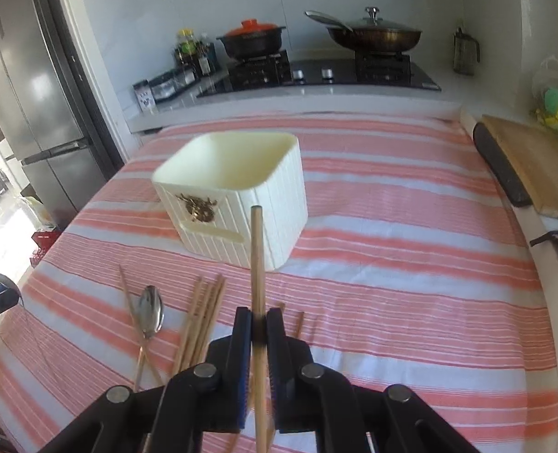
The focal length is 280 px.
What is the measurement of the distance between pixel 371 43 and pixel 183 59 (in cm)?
78.7

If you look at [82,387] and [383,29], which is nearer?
[82,387]

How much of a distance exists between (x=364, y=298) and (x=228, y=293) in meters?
0.16

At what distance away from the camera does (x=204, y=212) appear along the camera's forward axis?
305 millimetres

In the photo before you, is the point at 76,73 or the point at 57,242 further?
the point at 76,73

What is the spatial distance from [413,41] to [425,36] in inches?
13.90

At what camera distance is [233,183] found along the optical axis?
1.351ft

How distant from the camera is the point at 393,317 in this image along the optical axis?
0.898 feet

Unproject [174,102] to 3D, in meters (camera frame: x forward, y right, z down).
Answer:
(0.844, -0.344, -0.424)

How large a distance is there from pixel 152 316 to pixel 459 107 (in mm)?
777

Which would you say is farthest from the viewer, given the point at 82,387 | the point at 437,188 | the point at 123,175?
the point at 123,175

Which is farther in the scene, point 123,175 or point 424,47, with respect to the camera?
point 424,47

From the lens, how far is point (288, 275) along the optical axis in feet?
1.11

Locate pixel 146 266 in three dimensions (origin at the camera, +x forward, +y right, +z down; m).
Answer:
(0.382, -0.196, 0.058)

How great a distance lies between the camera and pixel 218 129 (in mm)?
707

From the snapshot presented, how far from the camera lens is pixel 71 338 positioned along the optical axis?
11.67 inches

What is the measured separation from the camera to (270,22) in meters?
1.00

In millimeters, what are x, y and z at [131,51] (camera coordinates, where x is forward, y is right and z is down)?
(781, -522, -656)

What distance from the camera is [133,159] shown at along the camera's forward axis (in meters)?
0.68

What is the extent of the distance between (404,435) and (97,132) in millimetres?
1073

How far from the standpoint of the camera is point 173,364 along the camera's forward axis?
0.869 ft

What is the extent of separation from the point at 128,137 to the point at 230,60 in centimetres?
63.4

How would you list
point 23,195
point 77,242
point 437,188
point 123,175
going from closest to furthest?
point 437,188 < point 77,242 < point 123,175 < point 23,195
